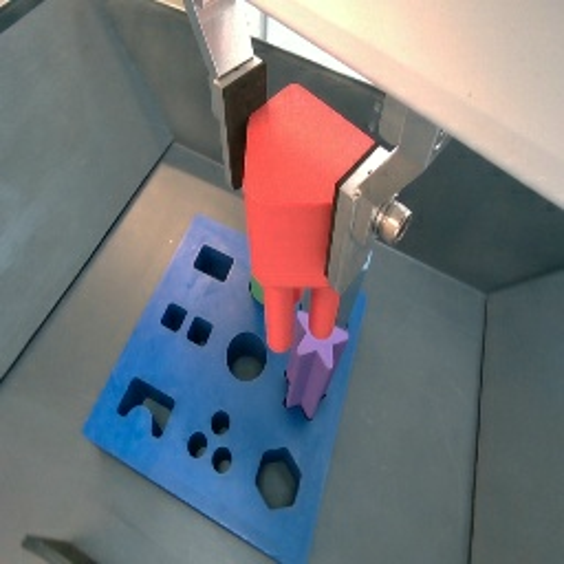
Which sits in front relative to the camera, the spot at pixel x=20, y=197 or the spot at pixel x=534, y=454? Use a full sentence.
Answer:
Of the spot at pixel x=20, y=197 and the spot at pixel x=534, y=454, the lower depth value goes to the spot at pixel x=534, y=454.
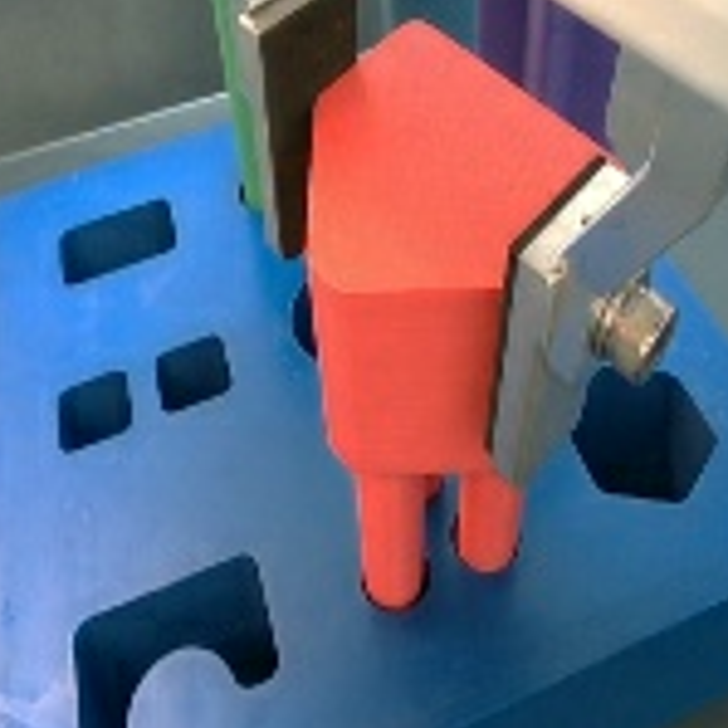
Which sits in front relative to the camera, the spot at pixel x=2, y=246 or the spot at pixel x=192, y=442? Use a full sentence.
Answer:
Of the spot at pixel x=2, y=246 and the spot at pixel x=192, y=442, the lower depth value goes to the spot at pixel x=192, y=442.
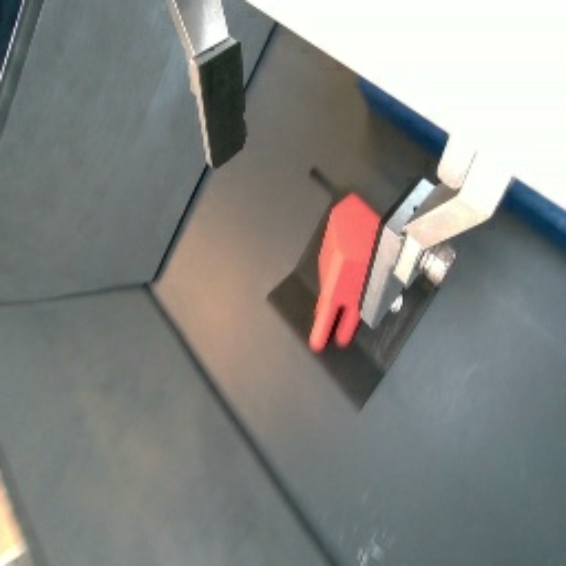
Which sits in front relative to the camera, the spot at pixel x=438, y=494 or the spot at pixel x=91, y=182? Use a full sentence.
Answer:
Of the spot at pixel x=438, y=494 and the spot at pixel x=91, y=182, the lower depth value goes to the spot at pixel x=438, y=494.
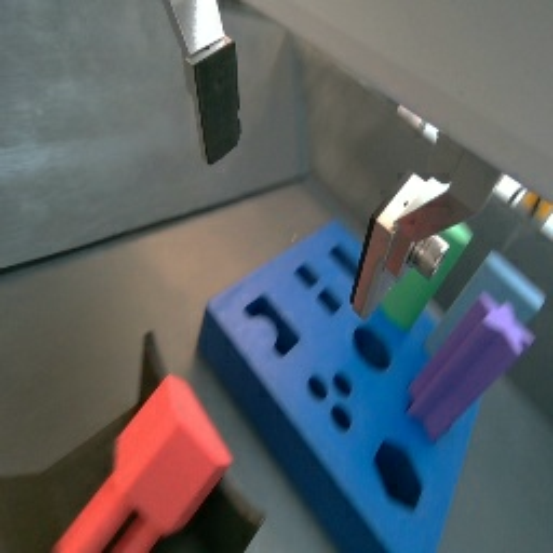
Which sits in front relative to the camera, the spot at pixel x=33, y=286 or the spot at pixel x=284, y=50? Use a full sentence.
Answer:
Of the spot at pixel x=33, y=286 and the spot at pixel x=284, y=50, the lower depth value goes to the spot at pixel x=33, y=286.
